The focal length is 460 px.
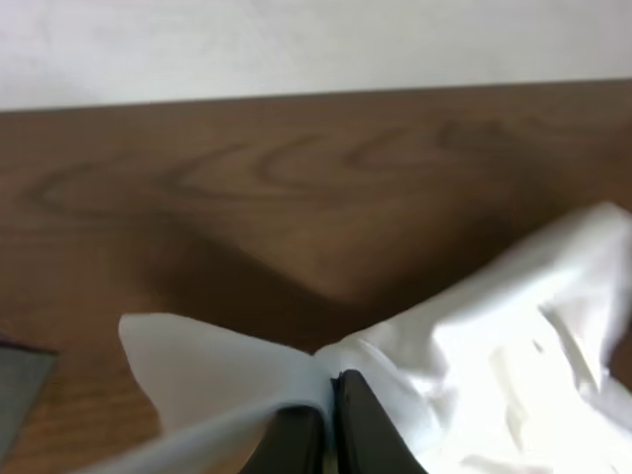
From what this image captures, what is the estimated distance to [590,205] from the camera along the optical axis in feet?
1.875

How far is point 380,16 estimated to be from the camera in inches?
18.90

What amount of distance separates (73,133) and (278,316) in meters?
0.265

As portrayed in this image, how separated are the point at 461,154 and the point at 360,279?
23.5cm

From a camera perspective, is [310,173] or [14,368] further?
[310,173]

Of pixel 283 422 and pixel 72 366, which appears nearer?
pixel 283 422

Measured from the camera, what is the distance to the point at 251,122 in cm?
50.5

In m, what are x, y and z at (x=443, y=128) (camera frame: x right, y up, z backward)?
(0.164, 0.140, -0.578)

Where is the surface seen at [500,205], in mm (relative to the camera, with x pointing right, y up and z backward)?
(221, 38, -533)

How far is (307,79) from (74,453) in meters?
0.423

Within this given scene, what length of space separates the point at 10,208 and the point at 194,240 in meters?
0.153

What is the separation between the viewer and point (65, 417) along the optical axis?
0.324 metres

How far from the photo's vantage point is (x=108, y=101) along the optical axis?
466 millimetres

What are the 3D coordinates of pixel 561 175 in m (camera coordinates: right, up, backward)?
(0.325, 0.081, -0.588)

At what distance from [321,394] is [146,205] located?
1.243 ft

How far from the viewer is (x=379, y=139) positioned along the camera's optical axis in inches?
21.22

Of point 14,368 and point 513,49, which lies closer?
point 14,368

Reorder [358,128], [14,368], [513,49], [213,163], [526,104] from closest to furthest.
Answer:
[14,368], [213,163], [358,128], [513,49], [526,104]

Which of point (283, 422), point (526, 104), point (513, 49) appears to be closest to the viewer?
point (283, 422)

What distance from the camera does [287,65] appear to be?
50.0 cm

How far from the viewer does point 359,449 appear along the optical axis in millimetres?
62

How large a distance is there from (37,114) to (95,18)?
4.67 inches

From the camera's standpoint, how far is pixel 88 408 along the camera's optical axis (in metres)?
0.331
